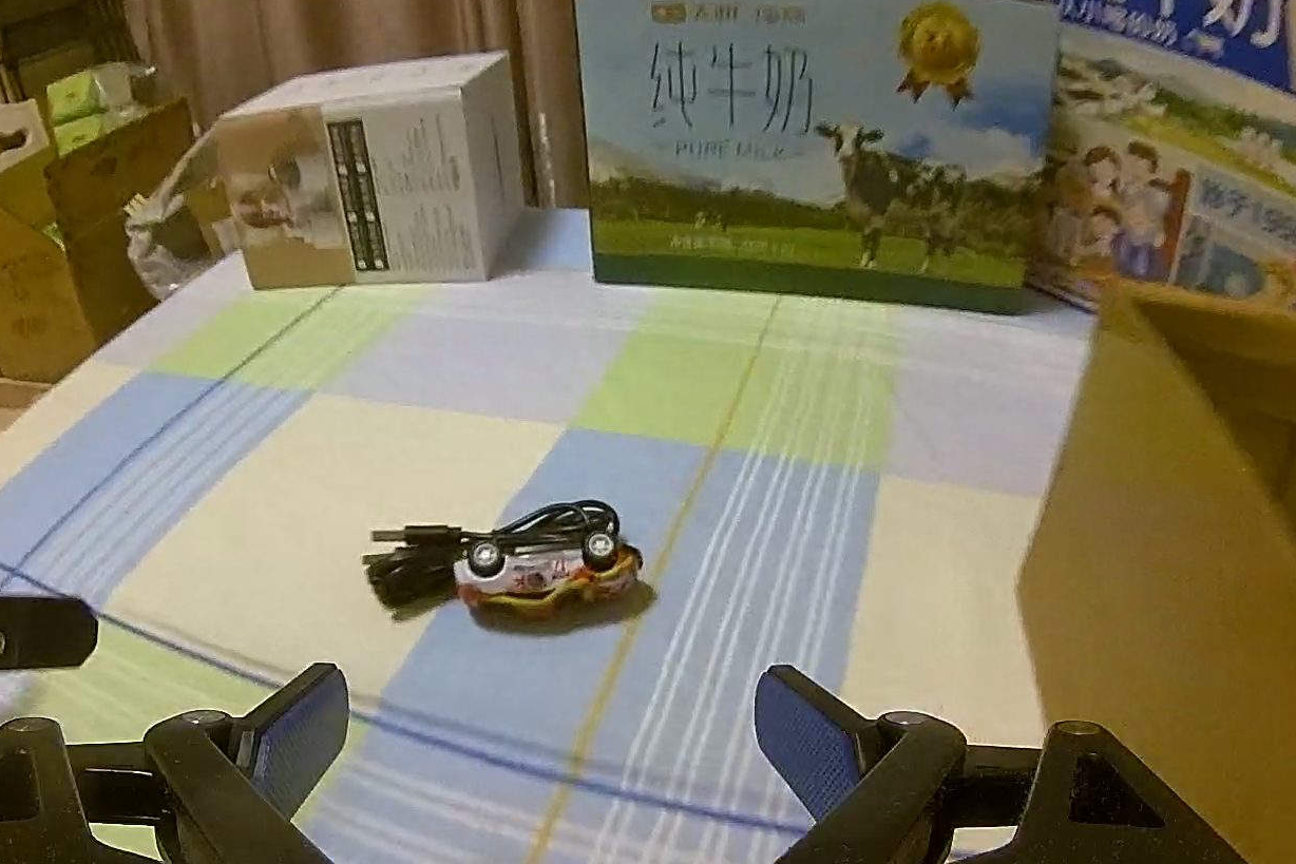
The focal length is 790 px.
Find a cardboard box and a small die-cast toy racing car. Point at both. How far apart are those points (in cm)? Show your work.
Cardboard box: at (357, 174), depth: about 46.1 cm
Small die-cast toy racing car: at (556, 556), depth: about 26.1 cm
Offset in the image plane: about 25.4 cm
Depth offset = 46.1 - 26.1 = 20.0 cm
Straight-line distance = sqrt(offset in the image plane^2 + depth offset^2) = sqrt(25.4^2 + 20.0^2) = 32.3 cm
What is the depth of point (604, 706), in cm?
24.5
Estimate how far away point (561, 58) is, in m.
1.24
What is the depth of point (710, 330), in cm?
42.5
